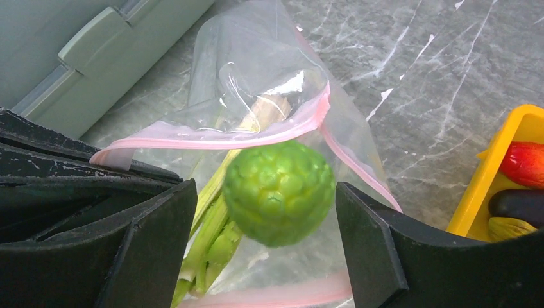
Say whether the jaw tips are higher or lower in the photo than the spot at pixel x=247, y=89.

Lower.

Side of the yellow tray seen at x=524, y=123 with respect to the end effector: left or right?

Right.

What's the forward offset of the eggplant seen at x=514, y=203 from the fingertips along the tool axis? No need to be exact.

0.08 m.

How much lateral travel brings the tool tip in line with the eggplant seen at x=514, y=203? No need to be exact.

0.28 m to the right.

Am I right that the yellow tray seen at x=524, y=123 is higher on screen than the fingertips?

Yes.

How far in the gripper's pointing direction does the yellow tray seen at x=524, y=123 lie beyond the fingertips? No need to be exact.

0.16 m.

